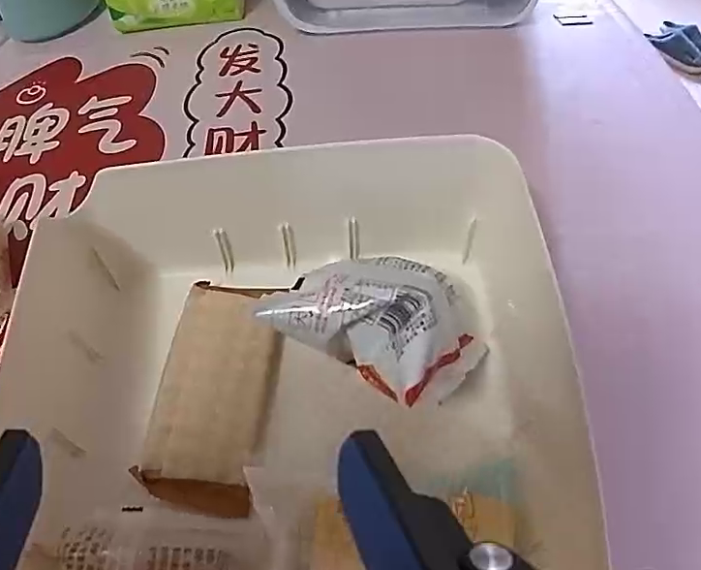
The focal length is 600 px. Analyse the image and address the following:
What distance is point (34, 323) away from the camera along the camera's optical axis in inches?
9.78

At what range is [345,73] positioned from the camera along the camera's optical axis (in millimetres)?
469

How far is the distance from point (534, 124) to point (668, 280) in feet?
0.51

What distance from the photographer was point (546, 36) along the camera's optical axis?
1.639 ft

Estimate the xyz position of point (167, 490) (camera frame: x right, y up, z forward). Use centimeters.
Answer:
(-8.5, -10.1, 26.6)

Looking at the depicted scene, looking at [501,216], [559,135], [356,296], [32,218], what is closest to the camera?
[356,296]

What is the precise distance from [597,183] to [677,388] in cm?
15.5

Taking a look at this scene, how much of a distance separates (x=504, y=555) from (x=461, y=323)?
192mm

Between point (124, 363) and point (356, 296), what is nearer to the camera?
point (356, 296)

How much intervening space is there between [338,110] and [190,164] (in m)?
0.18

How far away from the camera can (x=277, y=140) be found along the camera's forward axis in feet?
1.39

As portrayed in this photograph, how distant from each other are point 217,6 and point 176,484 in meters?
0.44

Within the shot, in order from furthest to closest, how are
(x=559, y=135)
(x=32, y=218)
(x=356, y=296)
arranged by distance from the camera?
(x=559, y=135) → (x=32, y=218) → (x=356, y=296)

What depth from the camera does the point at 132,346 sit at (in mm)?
318

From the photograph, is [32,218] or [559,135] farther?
[559,135]

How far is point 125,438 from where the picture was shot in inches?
11.24

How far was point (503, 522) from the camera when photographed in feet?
0.80

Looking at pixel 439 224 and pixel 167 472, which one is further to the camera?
pixel 439 224

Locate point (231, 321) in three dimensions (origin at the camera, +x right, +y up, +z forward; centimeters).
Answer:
(-6.4, -2.0, 31.7)

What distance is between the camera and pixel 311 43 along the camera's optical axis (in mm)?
498

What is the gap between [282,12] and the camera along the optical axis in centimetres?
48.2

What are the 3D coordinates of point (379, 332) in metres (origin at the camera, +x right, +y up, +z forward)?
(0.013, -0.021, 0.263)

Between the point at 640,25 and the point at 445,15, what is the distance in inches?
71.19
